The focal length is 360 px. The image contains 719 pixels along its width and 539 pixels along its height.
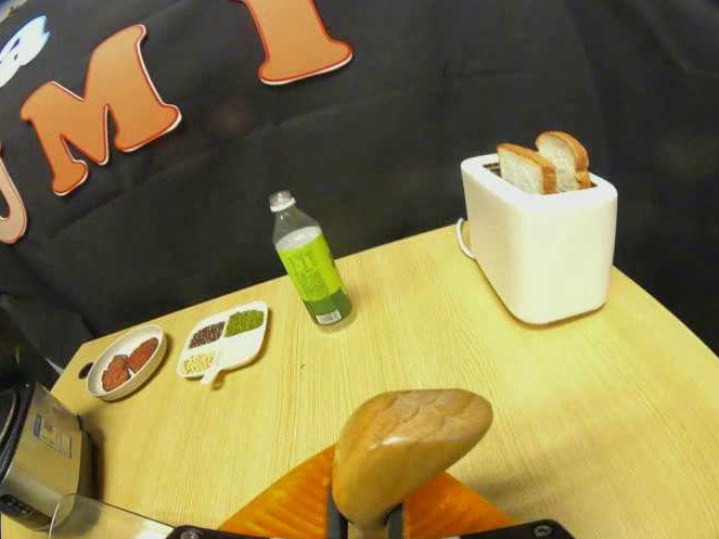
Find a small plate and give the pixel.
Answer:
(125,362)

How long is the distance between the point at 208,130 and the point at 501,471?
26.41 inches

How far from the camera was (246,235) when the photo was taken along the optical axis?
0.644 m

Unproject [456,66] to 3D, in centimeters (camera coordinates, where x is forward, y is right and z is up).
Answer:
(49.9, 16.8, 41.0)

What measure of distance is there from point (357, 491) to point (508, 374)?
0.862 feet

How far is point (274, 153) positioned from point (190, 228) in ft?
0.773

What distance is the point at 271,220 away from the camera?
63.5cm

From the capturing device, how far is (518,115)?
548mm

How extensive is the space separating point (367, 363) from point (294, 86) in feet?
1.657

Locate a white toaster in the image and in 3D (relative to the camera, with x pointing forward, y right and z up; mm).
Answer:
(542, 243), at (276, 161, 29)

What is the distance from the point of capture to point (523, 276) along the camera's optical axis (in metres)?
0.306

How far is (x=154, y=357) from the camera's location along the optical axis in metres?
0.493

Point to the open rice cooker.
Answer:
(16, 444)

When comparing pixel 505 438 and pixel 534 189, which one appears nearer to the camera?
pixel 505 438

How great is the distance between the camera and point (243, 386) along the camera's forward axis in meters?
0.400

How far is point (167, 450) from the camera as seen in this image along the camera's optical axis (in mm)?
323

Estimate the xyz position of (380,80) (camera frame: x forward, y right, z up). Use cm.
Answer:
(51.2, 3.4, 36.7)

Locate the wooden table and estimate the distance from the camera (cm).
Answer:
(618, 416), 20.2 cm

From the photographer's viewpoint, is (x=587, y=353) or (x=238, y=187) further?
(x=238, y=187)

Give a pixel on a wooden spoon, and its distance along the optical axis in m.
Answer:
(407, 449), 0.073 m

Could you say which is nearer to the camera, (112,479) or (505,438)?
(505,438)

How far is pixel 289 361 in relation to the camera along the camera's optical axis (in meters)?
0.420

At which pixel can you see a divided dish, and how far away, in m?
(222, 341), 0.488 m
